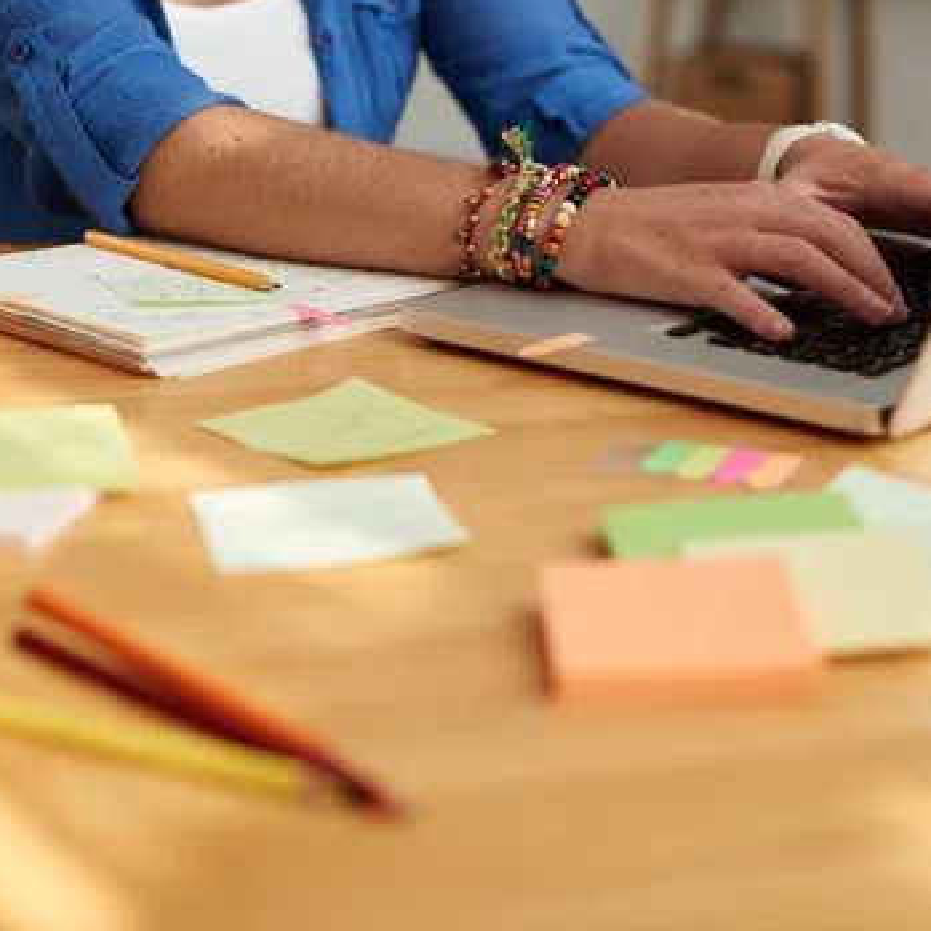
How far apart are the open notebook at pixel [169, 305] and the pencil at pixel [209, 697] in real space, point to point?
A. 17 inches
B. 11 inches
A
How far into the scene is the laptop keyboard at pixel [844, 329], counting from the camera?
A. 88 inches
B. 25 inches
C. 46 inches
C
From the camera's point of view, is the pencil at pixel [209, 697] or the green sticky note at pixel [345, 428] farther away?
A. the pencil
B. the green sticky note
B
